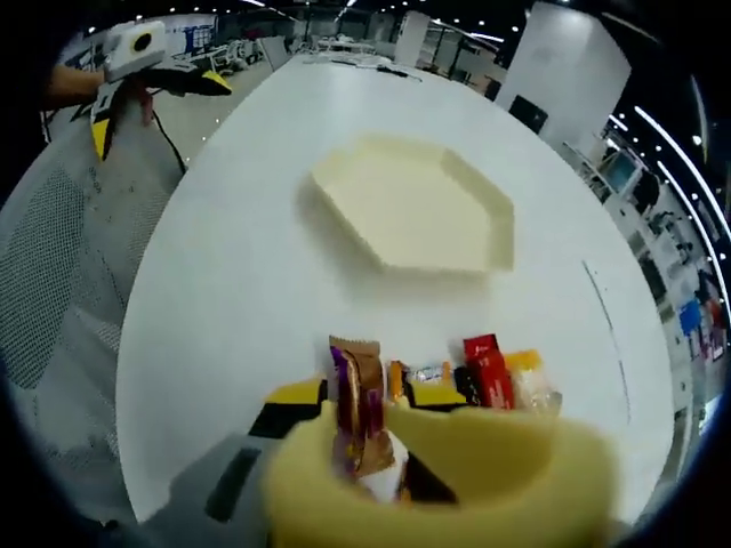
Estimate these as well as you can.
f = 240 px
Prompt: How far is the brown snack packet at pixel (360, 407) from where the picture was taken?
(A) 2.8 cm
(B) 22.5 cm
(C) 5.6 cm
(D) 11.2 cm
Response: D

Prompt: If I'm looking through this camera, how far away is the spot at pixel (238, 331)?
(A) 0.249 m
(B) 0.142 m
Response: B

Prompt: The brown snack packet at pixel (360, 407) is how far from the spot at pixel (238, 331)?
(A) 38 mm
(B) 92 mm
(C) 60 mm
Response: B

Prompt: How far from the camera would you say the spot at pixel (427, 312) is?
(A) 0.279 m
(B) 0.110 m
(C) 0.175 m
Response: C

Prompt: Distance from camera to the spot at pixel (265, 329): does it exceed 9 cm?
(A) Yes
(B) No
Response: A

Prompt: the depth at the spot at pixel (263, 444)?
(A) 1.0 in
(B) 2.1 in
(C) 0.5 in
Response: B

